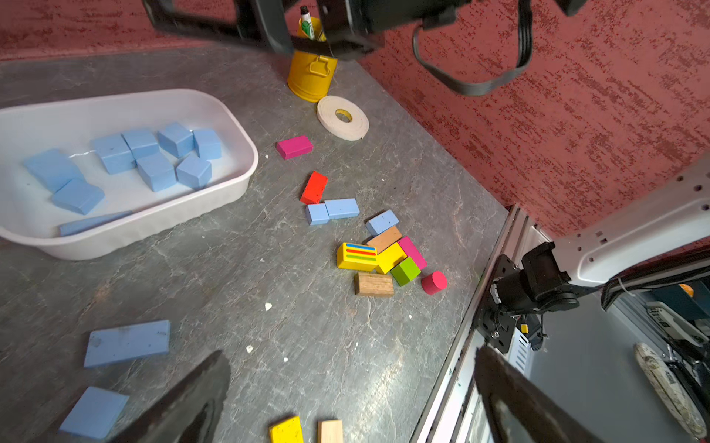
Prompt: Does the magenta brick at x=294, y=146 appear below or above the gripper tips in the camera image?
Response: The magenta brick at x=294, y=146 appears above the gripper tips in the camera image.

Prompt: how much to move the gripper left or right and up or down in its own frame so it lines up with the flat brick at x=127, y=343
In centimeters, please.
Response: Move 21.7 centimeters to the left and 12.0 centimeters down.

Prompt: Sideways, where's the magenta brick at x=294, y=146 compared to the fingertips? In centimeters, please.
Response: Maybe 10.4 centimeters to the left.

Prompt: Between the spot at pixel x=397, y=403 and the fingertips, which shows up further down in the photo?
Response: The spot at pixel x=397, y=403 is further down in the photo.

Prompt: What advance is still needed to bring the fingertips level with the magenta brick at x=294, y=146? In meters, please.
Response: 0.398 meters along the approach axis.

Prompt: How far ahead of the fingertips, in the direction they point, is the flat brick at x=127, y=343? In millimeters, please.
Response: 101 millimeters more.

